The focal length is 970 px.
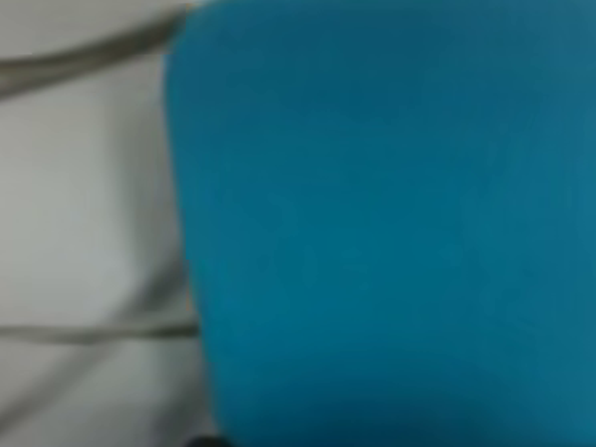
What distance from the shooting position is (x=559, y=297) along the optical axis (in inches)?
4.35

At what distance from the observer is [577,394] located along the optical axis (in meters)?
0.111

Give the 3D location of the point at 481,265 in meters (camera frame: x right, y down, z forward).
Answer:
(0.021, 0.005, 0.111)

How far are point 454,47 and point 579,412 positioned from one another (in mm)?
44

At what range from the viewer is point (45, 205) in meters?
0.128

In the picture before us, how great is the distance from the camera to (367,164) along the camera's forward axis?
0.109 m

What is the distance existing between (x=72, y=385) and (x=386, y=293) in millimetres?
48

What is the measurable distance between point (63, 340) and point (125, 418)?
14 mm

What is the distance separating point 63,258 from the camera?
0.129 meters

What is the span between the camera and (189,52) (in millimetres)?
109

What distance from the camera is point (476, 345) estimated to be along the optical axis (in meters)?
0.112

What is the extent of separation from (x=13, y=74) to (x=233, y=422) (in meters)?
0.051

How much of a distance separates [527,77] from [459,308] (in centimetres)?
2.7

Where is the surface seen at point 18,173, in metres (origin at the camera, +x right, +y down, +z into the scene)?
(-0.036, -0.006, 0.128)

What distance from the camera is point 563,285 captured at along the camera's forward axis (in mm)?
110

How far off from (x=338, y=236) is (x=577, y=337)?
0.030 meters

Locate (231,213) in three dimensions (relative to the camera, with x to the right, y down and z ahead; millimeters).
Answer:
(-8, -1, 111)

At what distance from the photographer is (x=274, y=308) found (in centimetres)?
11.2
